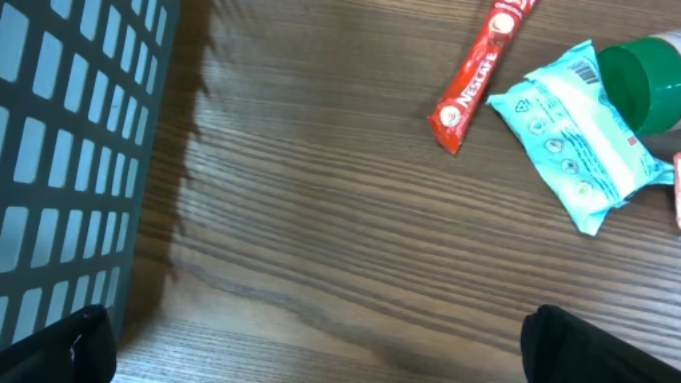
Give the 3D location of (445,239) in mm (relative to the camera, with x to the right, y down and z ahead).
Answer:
(78, 36, 330)

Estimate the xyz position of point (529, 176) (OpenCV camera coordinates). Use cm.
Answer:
(14.3, -1.1, 33.4)

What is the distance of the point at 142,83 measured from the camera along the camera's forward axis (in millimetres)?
276

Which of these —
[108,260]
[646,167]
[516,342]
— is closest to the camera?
[108,260]

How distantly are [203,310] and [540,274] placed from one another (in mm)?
253

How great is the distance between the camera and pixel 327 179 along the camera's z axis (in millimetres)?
335

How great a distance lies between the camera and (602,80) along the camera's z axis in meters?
0.302

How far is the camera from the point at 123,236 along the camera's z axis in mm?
284

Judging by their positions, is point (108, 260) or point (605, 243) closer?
point (108, 260)

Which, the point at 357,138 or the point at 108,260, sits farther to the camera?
the point at 357,138

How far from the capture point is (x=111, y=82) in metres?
0.231

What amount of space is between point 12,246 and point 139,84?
140 millimetres

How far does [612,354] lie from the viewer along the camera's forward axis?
0.073 m

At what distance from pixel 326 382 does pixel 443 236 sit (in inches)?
5.44

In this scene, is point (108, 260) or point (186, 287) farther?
point (186, 287)

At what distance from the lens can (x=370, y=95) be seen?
34.1 cm

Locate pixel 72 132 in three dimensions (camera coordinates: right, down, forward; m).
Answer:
(-0.128, -0.028, 0.200)

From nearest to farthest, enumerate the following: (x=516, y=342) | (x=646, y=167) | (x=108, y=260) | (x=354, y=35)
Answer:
(x=108, y=260)
(x=646, y=167)
(x=516, y=342)
(x=354, y=35)

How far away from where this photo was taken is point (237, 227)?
0.333m

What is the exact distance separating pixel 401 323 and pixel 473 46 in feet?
0.718

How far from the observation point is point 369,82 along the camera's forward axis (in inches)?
13.45

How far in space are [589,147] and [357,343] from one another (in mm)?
212

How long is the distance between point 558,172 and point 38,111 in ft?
1.017
